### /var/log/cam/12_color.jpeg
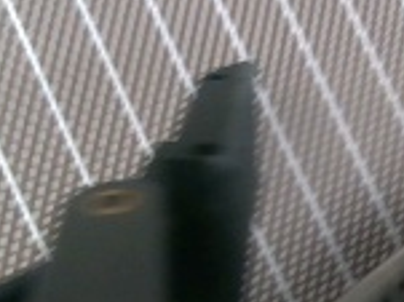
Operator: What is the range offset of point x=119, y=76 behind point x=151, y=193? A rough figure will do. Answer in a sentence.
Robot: The gap is 4 centimetres.
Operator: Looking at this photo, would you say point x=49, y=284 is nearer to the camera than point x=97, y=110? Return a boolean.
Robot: True
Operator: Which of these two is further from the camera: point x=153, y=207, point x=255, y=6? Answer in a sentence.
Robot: The farther one is point x=255, y=6.
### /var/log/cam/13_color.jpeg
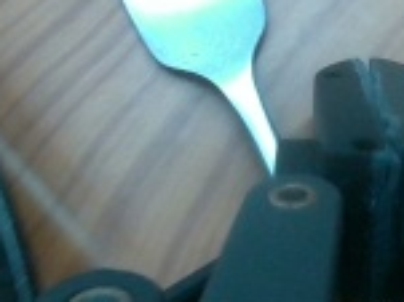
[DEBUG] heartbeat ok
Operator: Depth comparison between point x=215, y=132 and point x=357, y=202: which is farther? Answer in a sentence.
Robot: Point x=215, y=132 is further away.
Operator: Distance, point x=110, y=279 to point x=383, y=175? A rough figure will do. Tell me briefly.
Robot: Around 4 centimetres.
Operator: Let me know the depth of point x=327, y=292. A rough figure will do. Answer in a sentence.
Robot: Its depth is about 6 centimetres.
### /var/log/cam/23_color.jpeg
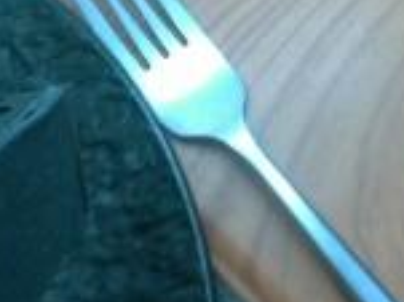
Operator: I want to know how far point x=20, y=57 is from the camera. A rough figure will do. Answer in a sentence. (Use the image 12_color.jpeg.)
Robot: Its depth is about 12 centimetres.
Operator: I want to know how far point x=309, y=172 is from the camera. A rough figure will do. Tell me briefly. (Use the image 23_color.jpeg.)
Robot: 14 centimetres, roughly.
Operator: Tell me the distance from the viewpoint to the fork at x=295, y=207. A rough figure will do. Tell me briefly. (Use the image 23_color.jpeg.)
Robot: 14 centimetres from the camera.
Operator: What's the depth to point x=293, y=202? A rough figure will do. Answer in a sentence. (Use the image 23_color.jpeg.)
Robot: I'd say 14 centimetres.
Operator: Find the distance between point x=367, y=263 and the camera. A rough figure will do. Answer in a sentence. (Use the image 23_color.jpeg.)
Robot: Point x=367, y=263 sits about 14 centimetres away.
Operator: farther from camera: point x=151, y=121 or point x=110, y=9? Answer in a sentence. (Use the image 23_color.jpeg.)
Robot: Point x=110, y=9 is further away.
